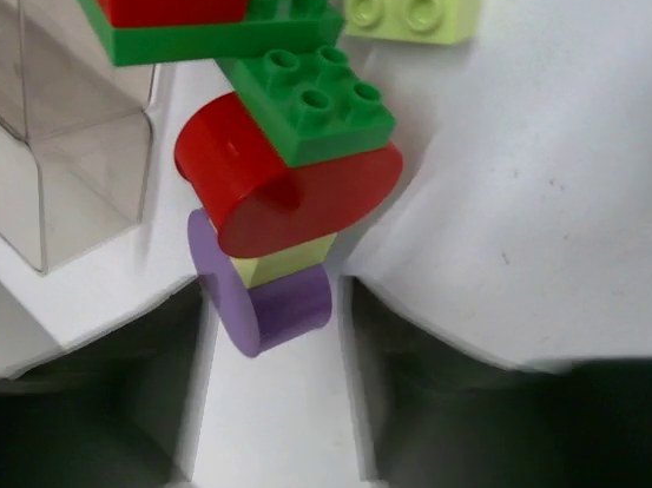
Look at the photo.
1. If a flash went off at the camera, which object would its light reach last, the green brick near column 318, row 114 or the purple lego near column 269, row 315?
The purple lego
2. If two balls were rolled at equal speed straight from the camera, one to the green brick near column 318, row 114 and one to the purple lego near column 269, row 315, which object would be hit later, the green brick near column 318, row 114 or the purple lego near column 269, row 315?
The purple lego
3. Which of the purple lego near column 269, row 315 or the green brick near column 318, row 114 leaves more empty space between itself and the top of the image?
The purple lego
